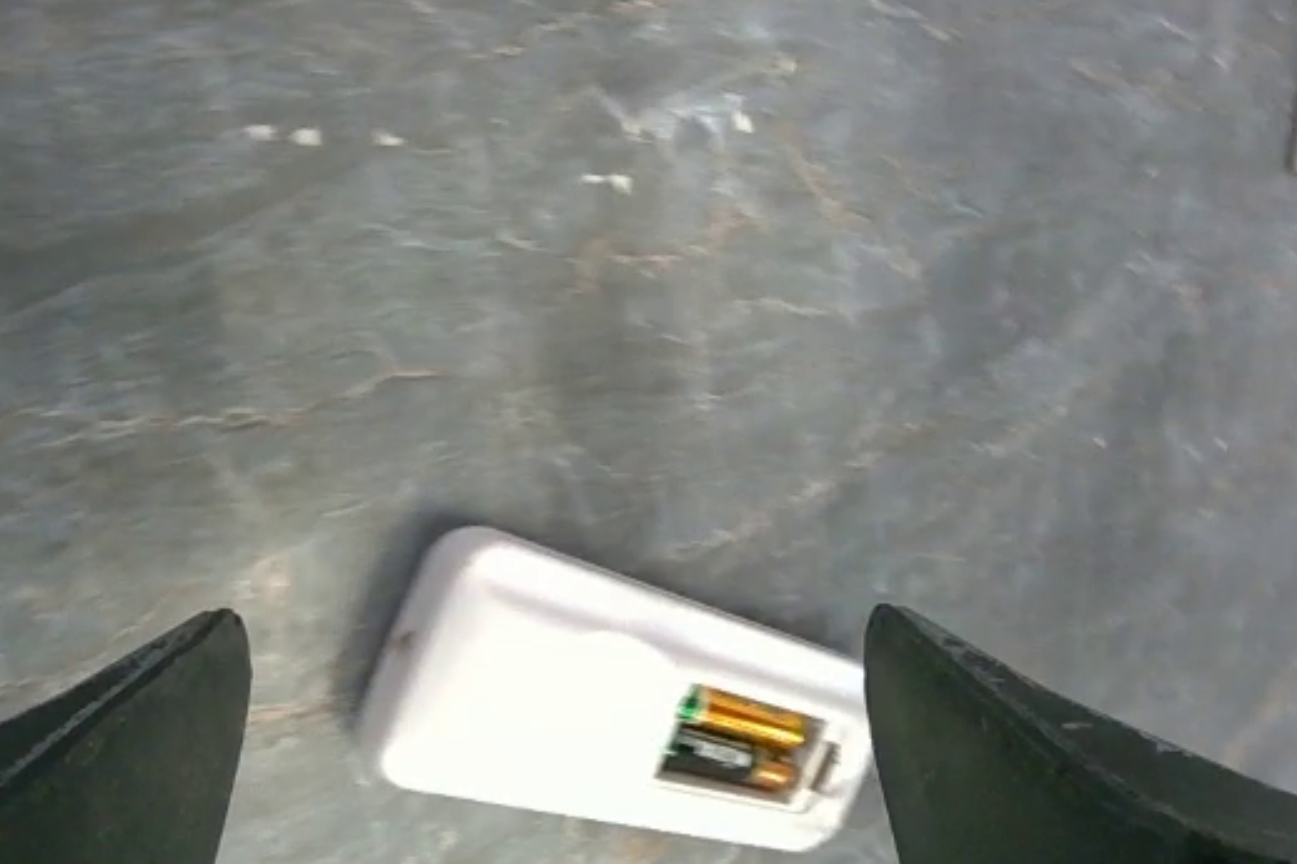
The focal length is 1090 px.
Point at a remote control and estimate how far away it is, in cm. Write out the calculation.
Location: (542, 674)
Endpoints: (586, 817), (665, 595)
Span in pixels = sqrt((665 - 586)**2 + (817 - 595)**2) = 236 px
True span ~ 4.6 cm
Distance = focal length * true span / span in pixels = 1090 * 4.6 / 236 = 21.2 cm
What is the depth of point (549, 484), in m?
0.21
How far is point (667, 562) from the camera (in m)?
0.23
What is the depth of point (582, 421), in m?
0.21
